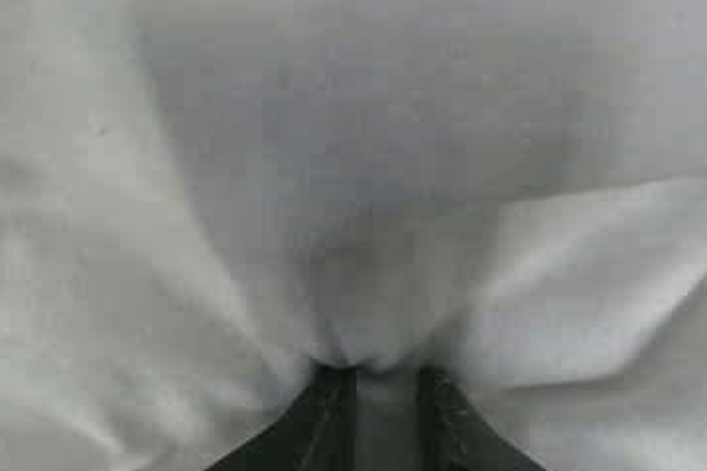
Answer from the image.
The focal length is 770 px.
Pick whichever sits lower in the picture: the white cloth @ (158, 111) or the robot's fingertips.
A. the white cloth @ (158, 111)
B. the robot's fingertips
B.
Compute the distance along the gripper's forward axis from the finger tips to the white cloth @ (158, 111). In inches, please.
0.5 inches
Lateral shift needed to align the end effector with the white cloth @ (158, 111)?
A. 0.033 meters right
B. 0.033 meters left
B.
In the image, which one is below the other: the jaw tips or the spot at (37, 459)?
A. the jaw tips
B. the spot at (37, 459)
B.
